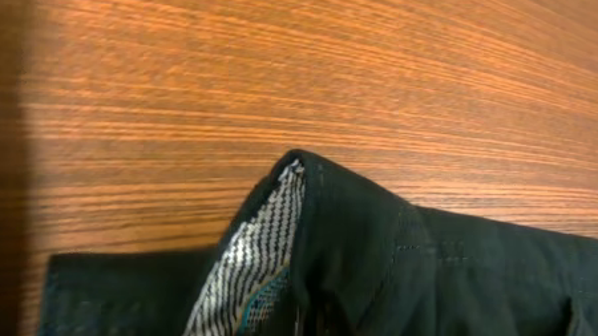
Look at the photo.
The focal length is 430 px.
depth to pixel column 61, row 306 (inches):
4.6
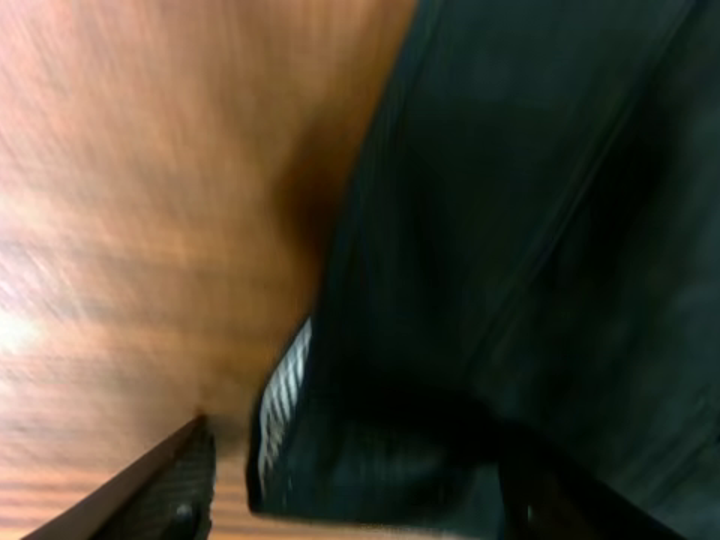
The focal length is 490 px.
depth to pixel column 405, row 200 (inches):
3.4
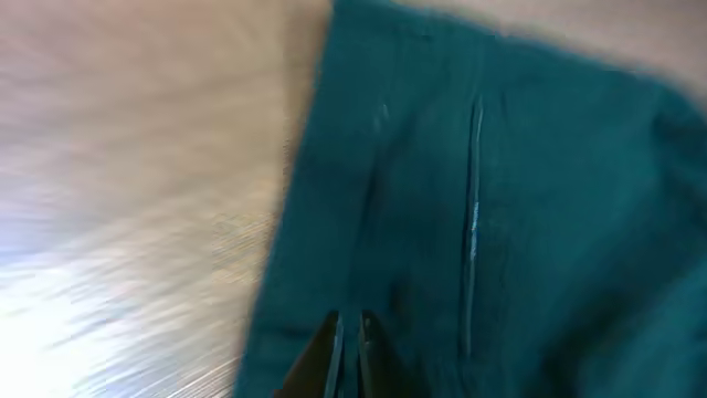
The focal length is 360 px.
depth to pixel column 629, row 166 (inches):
9.2
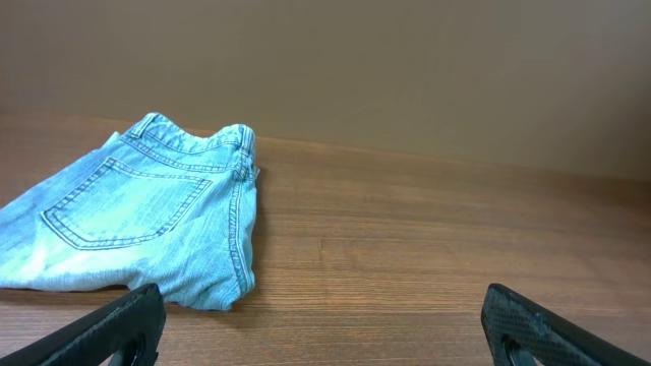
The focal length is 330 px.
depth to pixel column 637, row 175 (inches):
30.3
